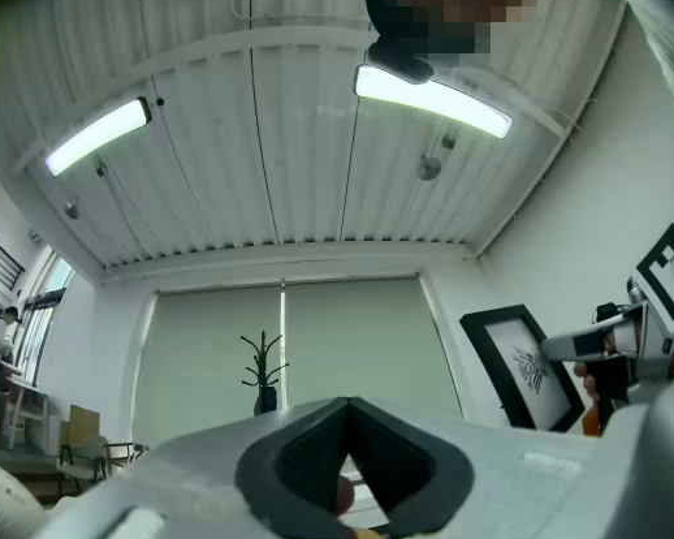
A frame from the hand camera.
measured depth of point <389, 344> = 6ft
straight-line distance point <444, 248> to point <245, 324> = 9ft
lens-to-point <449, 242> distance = 8ft
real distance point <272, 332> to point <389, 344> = 4ft
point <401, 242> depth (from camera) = 8ft
